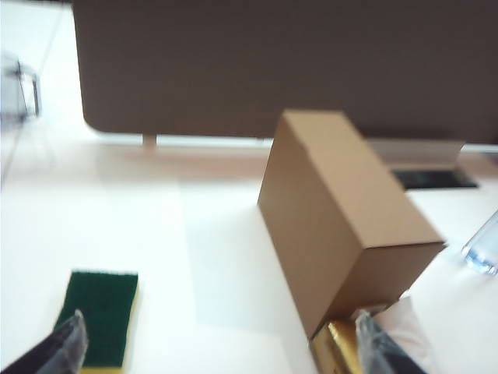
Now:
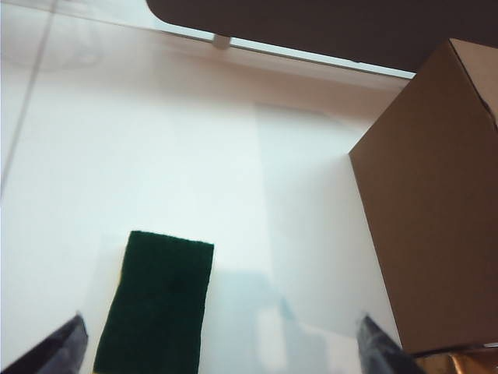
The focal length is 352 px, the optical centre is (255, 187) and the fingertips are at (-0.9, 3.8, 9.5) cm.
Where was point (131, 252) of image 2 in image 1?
[72, 285]
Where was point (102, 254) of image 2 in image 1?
[52, 295]
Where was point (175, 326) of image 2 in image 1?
[105, 331]
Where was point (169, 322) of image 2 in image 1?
[100, 329]
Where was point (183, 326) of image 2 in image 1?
[111, 330]
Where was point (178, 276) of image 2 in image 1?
[109, 298]
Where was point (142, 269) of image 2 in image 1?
[80, 295]
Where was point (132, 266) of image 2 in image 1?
[73, 294]
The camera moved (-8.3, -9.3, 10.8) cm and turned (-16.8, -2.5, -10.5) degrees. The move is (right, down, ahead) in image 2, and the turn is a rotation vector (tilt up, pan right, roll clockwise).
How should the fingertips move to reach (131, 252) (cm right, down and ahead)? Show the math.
Match in image 1: (72, 285)
Lens distortion: small
Corrected for the turn = (72, 285) rotated by (16.8, 2.5, 10.5) degrees = (90, 147)
Parallax in y = 147 − 252 = -105 px
Pixels from centre = 147 − 187 = -40 px
Depth = (focal length × move down − pixels from centre × move ahead) ÷ parallax = (352 × (-9.3) − (-40) × 10.8) ÷ (-105) = (-3273.6 − (-432)) ÷ (-105) = -2841.6 ÷ (-105) = 27.1 cm
Right of the camera = (x − centre x) × depth ÷ focal length = (131 − 255) × 27.1 ÷ 352 = -9.5 cm
Down from the camera = (y − centre y) × depth ÷ focal length = (252 − 187) × 27.1 ÷ 352 = 5.0 cm
Offset = (right, down, depth) − fingertips = (-9.5, 5.0, 27.1) − (-0.9, 3.8, 9.5) = (-8.6, 1.2, 17.6) cm
Between the fingers? no
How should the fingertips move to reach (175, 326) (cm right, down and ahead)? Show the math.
Match in image 1: (105, 331)
Lens distortion: small
Corrected for the turn = (105, 331) rotated by (16.8, 2.5, 10.5) degrees = (118, 194)
Parallax in y = 194 − 326 = -132 px
Pixels from centre = 194 − 187 = 7 px
Depth = (focal length × move down − pixels from centre × move ahead) ÷ parallax = (352 × (-9.3) − 7 × 10.8) ÷ (-132) = (-3273.6 − 75.6) ÷ (-132) = -3349.2 ÷ (-132) = 25.4 cm
Right of the camera = (x − centre x) × depth ÷ focal length = (175 − 255) × 25.4 ÷ 352 = -5.8 cm
Down from the camera = (y − centre y) × depth ÷ focal length = (326 − 187) × 25.4 ÷ 352 = 10.0 cm
Offset = (right, down, depth) − fingertips = (-5.8, 10.0, 25.4) − (-0.9, 3.8, 9.5) = (-4.9, 6.2, 15.9) cm
Between the fingers? no
